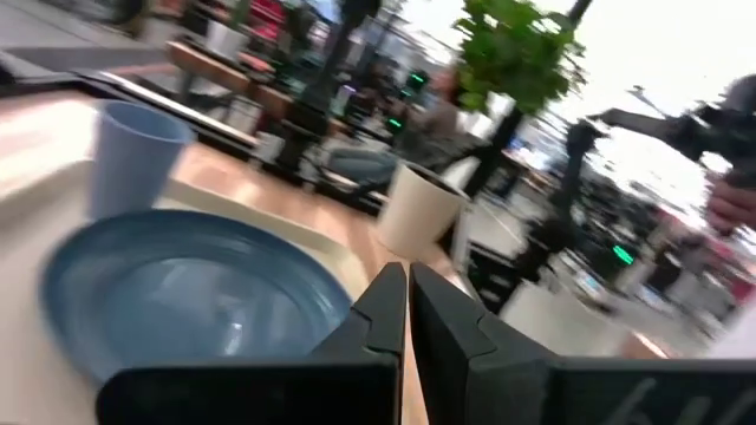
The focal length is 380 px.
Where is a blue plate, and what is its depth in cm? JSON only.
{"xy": [177, 287], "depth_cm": 36.2}
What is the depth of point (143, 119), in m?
0.401
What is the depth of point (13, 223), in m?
0.325
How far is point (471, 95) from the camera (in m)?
0.628
